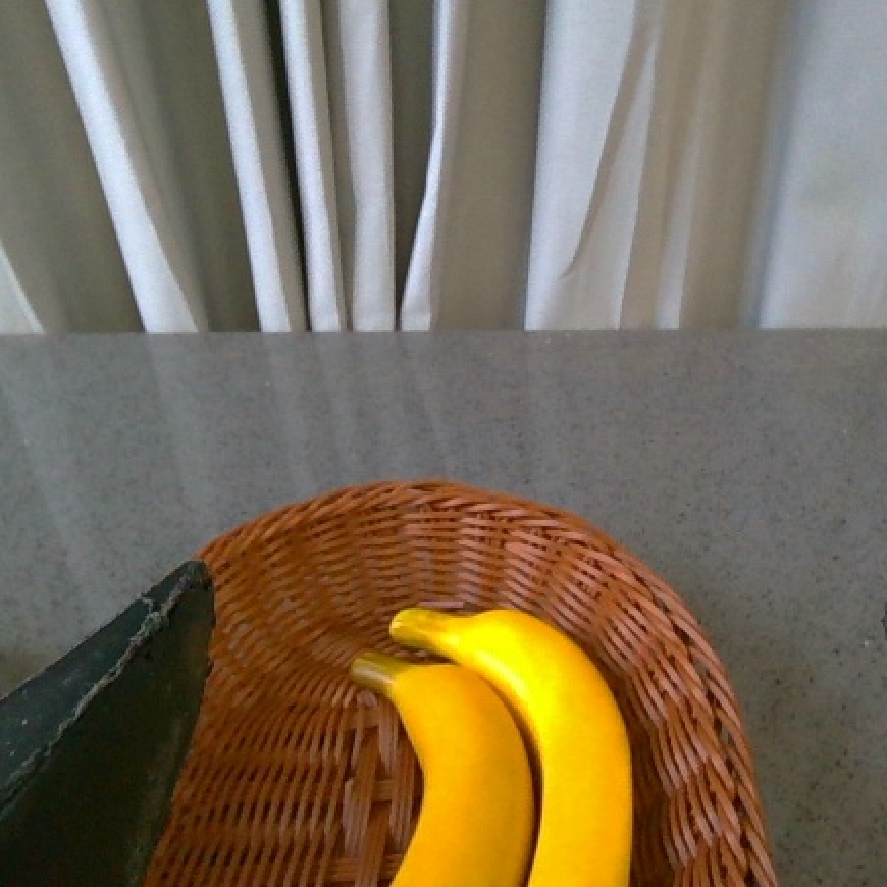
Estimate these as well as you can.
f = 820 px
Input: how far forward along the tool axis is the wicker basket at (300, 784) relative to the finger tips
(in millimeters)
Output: About 124 millimeters, forward only.
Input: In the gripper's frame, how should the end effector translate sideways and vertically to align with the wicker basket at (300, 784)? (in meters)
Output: The alignment correction needed for the wicker basket at (300, 784) in gripper coordinates is 0.080 meters to the left and 0.217 meters down.
